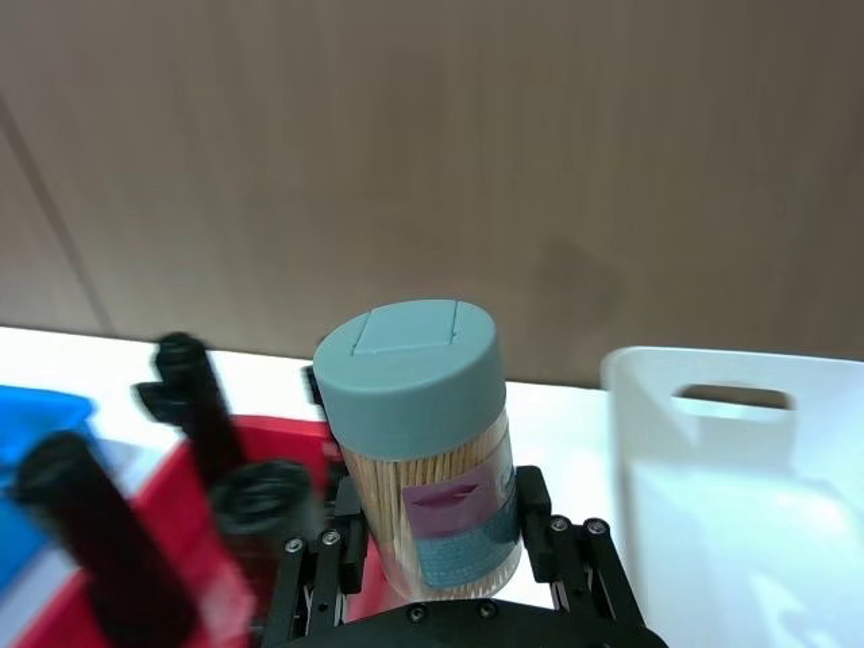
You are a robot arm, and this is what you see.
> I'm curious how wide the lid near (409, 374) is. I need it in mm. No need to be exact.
42 mm
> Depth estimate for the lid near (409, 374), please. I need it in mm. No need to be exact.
115 mm
